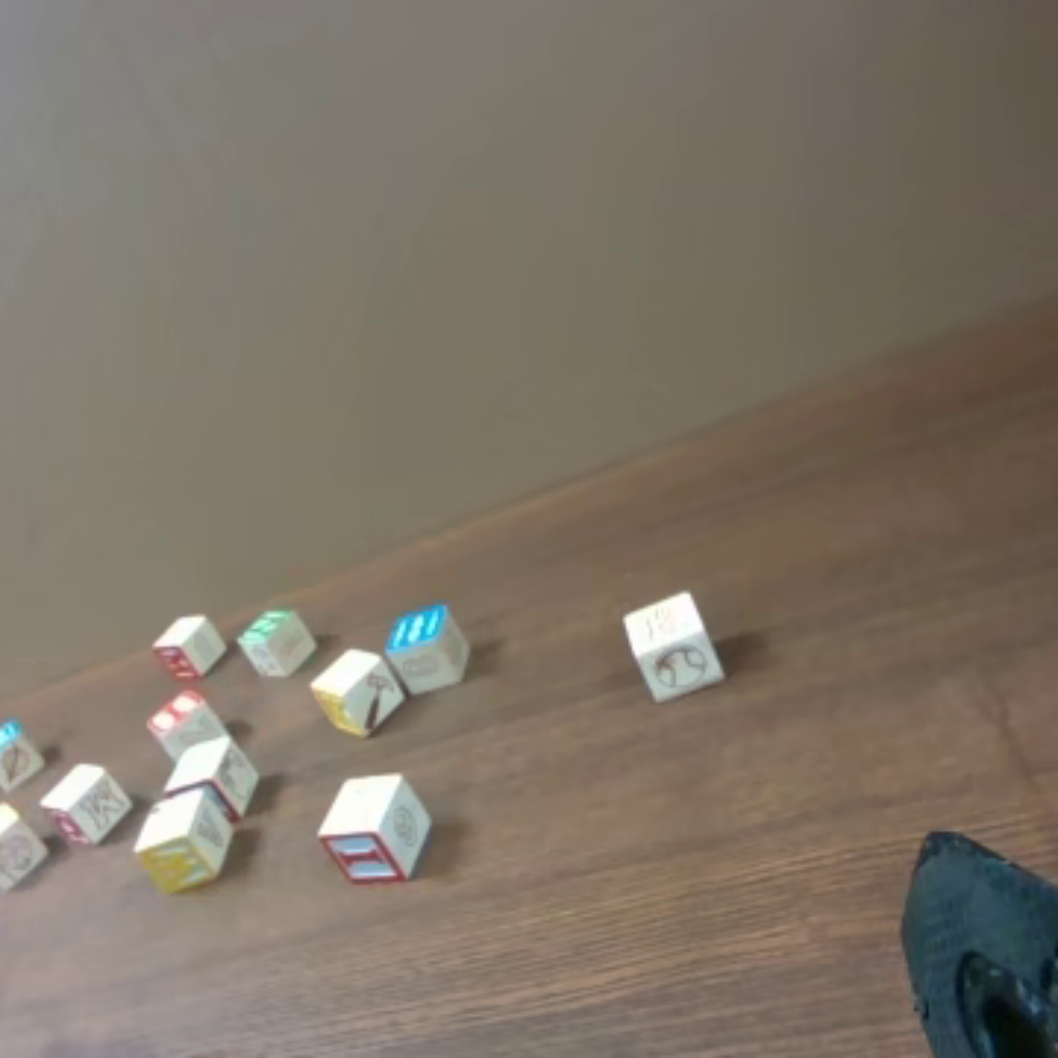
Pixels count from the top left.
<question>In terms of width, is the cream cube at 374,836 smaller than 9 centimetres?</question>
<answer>Yes</answer>
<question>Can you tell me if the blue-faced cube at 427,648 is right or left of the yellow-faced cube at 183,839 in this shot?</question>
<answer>right</answer>
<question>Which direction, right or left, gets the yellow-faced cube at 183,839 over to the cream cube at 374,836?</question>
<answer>right</answer>
